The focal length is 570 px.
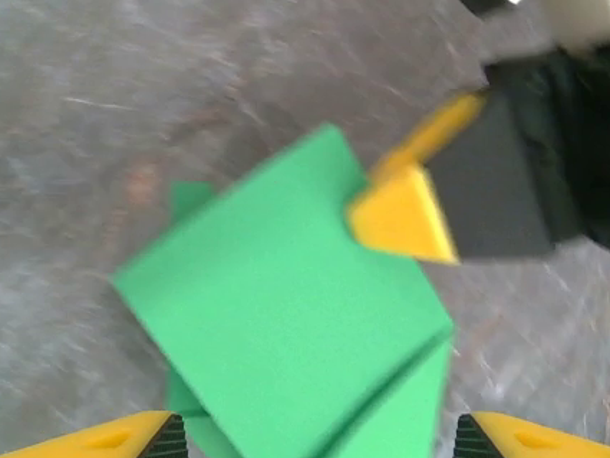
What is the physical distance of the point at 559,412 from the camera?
11.76 inches

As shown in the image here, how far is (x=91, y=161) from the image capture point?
22.4 cm

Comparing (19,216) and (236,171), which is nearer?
(19,216)

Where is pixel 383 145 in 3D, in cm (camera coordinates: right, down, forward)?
(4.0, -4.2, 28.8)

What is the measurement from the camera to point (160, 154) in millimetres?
237

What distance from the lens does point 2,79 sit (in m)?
0.217

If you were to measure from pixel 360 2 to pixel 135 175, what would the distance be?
158 mm

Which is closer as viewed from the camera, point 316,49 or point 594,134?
point 594,134

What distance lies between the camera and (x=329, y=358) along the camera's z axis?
205 mm

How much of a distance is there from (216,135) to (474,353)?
166mm

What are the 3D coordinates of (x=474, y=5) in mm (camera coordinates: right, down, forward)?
(59, -79, 196)

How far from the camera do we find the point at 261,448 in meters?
0.195

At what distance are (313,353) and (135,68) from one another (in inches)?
5.55

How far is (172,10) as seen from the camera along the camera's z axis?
0.833ft

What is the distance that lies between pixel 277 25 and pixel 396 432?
0.194 metres

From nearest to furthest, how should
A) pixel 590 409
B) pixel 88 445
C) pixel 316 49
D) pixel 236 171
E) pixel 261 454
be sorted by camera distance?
pixel 88 445
pixel 261 454
pixel 236 171
pixel 316 49
pixel 590 409

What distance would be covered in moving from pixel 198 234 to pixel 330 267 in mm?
50

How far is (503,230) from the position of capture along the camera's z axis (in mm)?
183

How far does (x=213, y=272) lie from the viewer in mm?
189

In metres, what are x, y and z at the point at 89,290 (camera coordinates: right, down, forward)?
(-0.081, 0.023, 0.214)

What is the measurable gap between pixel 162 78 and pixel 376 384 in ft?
0.510

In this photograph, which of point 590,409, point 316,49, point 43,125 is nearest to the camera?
point 43,125
